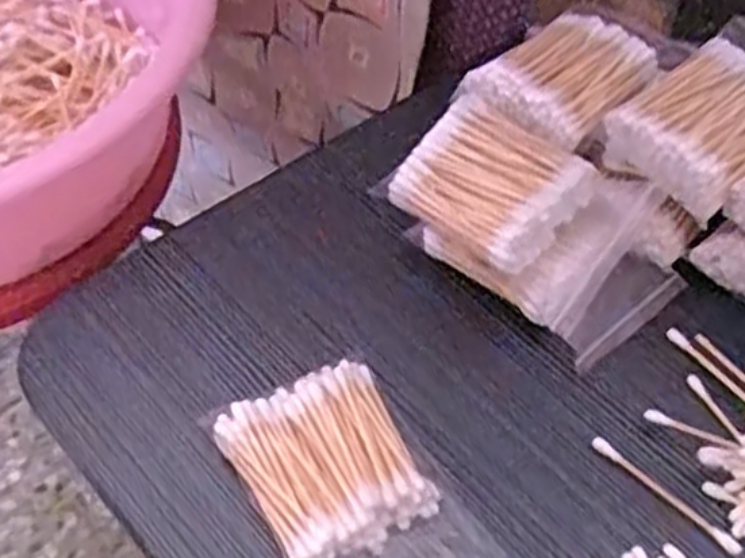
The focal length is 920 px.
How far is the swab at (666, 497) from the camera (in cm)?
37.0
